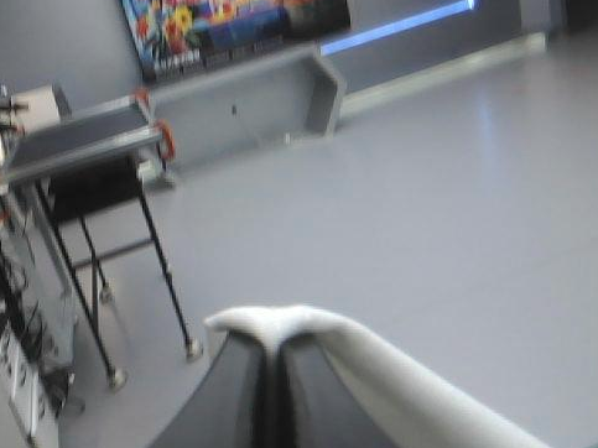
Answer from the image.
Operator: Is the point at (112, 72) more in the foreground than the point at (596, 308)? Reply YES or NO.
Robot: NO
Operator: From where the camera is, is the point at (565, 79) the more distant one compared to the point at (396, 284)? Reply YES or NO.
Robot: YES
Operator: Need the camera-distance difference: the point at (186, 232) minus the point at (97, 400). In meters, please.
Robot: By about 1.35 m.
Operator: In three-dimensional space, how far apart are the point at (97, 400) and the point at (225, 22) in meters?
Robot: Just about 2.97 m.
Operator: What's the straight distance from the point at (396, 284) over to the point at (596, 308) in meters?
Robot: Somewhere around 0.76 m.
